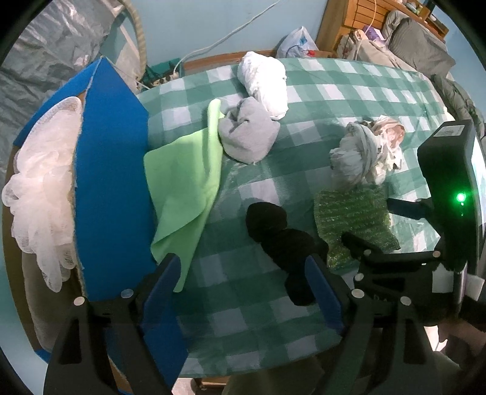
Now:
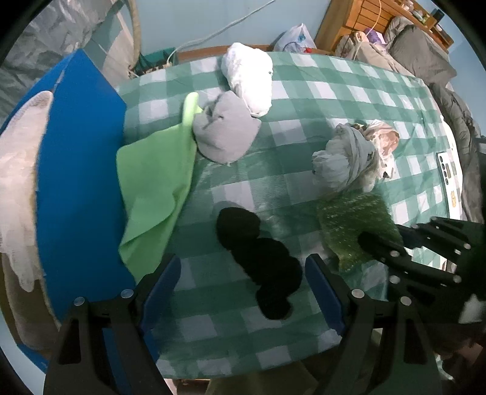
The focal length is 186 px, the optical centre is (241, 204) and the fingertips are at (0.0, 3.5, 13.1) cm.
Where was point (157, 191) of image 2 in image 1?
[187, 192]
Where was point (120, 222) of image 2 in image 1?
[150, 222]
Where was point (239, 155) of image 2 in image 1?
[264, 154]
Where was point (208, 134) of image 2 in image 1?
[235, 137]
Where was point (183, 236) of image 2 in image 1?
[214, 232]
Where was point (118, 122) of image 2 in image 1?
[143, 129]
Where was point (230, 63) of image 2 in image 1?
[247, 71]
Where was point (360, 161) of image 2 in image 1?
[371, 155]
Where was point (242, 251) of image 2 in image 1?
[271, 243]
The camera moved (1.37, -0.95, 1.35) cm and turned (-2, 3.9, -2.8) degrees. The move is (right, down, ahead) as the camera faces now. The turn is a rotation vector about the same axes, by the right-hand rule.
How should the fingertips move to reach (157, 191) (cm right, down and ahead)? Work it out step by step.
Same point in image 1: (187, 192)
Lens distortion: too large to triangulate
Depth ≈ 15.6 cm
Right of the camera ≈ -7.6 cm
Down from the camera ≈ -1.1 cm
From the fingertips = (right, down, depth) − fingertips = (-7.6, -1.1, 15.6) − (0.0, 3.5, 13.1) = (-7.6, -4.6, 2.5) cm
Would the fingertips close on that exact spot? no
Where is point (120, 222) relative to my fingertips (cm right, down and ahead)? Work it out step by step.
Same point in image 1: (150, 222)
Lens distortion: too large to triangulate
Depth ≈ 15.2 cm
Right of the camera ≈ -11.8 cm
Down from the camera ≈ 1.8 cm
From the fingertips = (right, down, depth) − fingertips = (-11.8, 1.8, 15.2) − (0.0, 3.5, 13.1) = (-11.8, -1.7, 2.1) cm
Would the fingertips close on that exact spot? no
